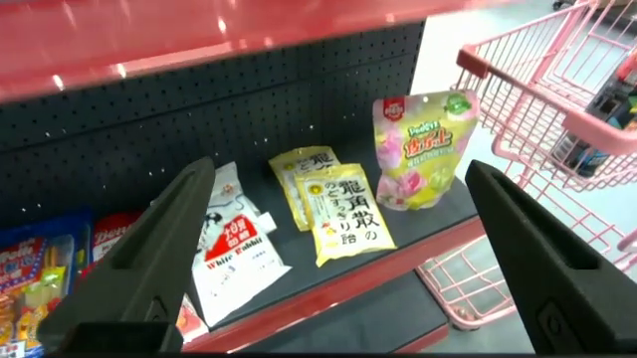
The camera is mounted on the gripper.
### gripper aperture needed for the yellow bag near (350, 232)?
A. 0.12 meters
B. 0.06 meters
A.

